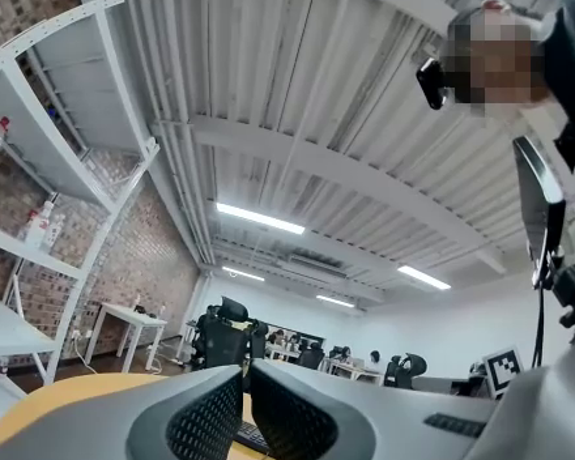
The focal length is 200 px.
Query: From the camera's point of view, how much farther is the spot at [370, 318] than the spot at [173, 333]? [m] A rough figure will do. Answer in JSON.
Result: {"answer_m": 1.0}
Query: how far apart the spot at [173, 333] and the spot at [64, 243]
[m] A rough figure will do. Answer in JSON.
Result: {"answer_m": 3.7}
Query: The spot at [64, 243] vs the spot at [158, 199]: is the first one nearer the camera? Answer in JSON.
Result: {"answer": true}
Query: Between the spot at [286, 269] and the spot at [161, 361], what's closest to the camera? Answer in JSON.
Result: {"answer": "spot at [161, 361]"}
